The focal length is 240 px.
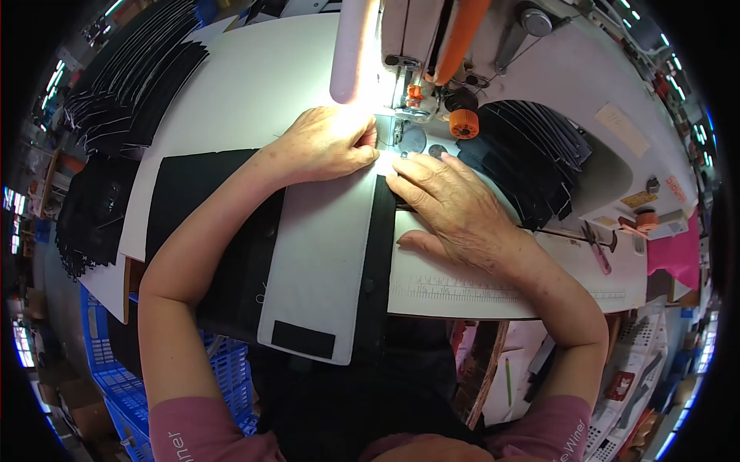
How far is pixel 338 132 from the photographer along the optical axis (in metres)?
0.184

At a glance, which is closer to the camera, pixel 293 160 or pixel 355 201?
pixel 293 160

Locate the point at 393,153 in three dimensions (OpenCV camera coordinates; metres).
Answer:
(0.030, -0.098, 0.254)

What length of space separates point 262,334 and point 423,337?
0.293m

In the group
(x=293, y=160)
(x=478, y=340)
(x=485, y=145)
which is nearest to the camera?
(x=293, y=160)

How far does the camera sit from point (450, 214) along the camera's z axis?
0.664 ft

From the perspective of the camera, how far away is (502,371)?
511 mm

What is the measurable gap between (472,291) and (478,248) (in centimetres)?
6.0

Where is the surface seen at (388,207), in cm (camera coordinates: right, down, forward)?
(2.2, -3.4, 23.7)

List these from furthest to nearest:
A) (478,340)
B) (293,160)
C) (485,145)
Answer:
(478,340)
(485,145)
(293,160)

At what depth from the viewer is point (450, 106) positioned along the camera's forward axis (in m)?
0.134

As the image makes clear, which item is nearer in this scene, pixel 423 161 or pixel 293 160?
pixel 293 160

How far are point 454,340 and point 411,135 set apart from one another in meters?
0.742

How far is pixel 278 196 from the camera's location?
22.7cm

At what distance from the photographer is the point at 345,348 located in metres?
0.204

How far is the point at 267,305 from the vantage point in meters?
0.209

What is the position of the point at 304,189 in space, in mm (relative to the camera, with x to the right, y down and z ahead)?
(-63, -53, 231)

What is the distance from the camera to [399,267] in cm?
23.7

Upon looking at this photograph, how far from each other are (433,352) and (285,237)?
0.341 meters

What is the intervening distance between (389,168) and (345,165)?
2.56 inches

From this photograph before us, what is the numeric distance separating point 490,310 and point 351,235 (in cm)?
17.3

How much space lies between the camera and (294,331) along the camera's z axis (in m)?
0.203

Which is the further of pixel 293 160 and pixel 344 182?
pixel 344 182
